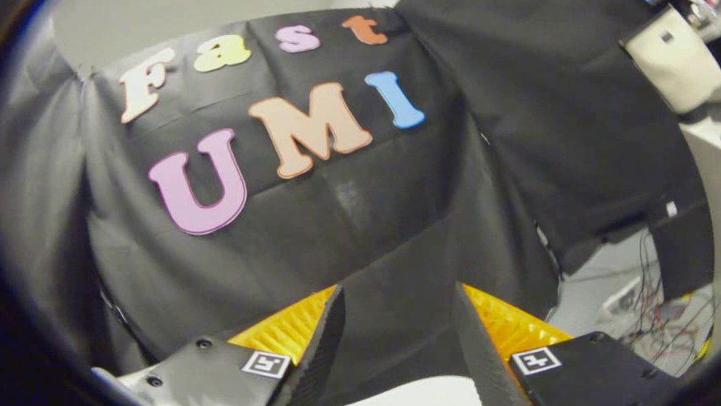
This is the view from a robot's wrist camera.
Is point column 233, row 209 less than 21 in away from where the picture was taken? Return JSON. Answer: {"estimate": false}
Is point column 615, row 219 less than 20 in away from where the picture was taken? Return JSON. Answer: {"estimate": false}
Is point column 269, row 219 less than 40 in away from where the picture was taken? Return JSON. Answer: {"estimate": true}
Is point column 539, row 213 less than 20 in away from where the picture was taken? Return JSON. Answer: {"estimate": false}
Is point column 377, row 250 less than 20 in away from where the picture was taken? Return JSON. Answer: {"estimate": false}
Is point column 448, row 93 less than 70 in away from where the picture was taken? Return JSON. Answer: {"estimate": true}
